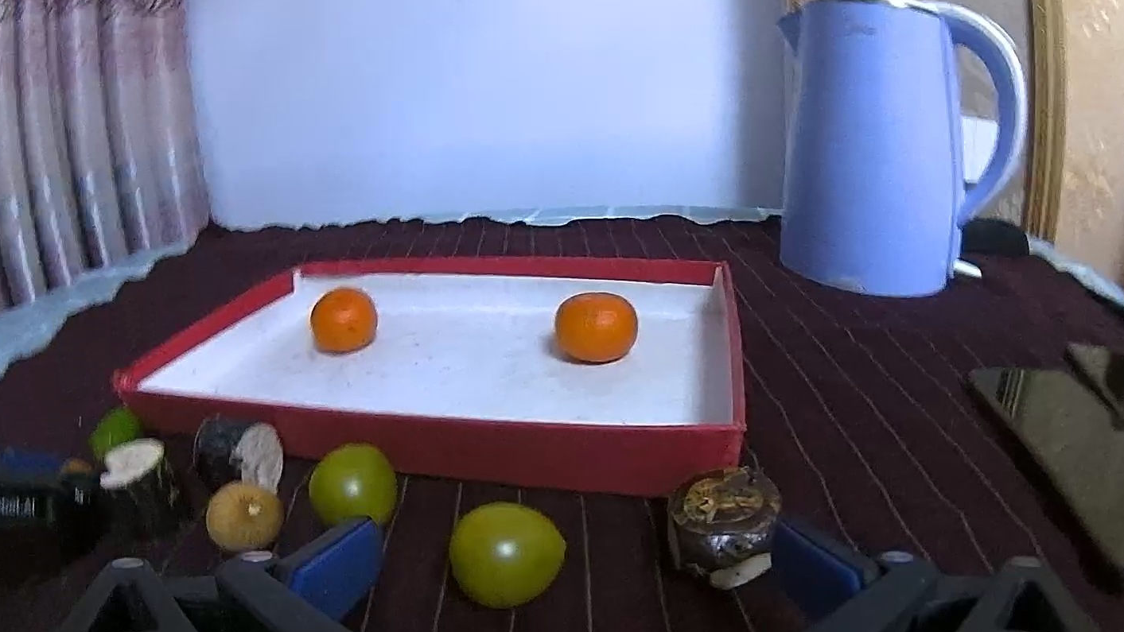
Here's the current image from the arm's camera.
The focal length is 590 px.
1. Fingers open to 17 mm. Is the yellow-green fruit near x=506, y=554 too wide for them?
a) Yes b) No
a)
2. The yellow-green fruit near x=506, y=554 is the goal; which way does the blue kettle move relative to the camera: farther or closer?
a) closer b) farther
a)
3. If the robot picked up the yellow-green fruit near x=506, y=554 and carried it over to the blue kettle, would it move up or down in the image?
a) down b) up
b)
